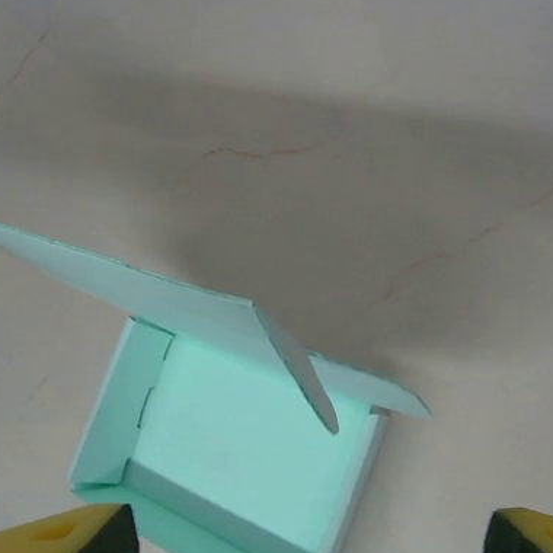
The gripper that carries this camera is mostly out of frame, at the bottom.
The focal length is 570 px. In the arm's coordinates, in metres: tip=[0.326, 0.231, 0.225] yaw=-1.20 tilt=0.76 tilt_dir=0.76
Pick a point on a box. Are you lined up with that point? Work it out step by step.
Box: pixel (221, 466)
Where the gripper would land if lowered straight down: (449, 482)
Error right in the image ≈ -0.128 m
Error up in the image ≈ 0.007 m
Image right, in the arm's axes = (cos(yaw), sin(yaw)) = (cos(-1.20), sin(-1.20)) = (0.362, -0.932)
Image up, in the arm's axes = (-sin(yaw), cos(yaw)) = (0.932, 0.362)
Move = error right × image right + error up × image up = -0.128 × (0.362, -0.932) + 0.007 × (0.932, 0.362) = (-0.040, 0.122) m
Goal = tip + move = (0.326, 0.231) + (-0.040, 0.122) = (0.286, 0.353) m
Distance to move = √((-0.040)² + 0.122²) = 0.128 m
Lined up (within 0.02 m)? 0.128 ≥ 0.02, so no
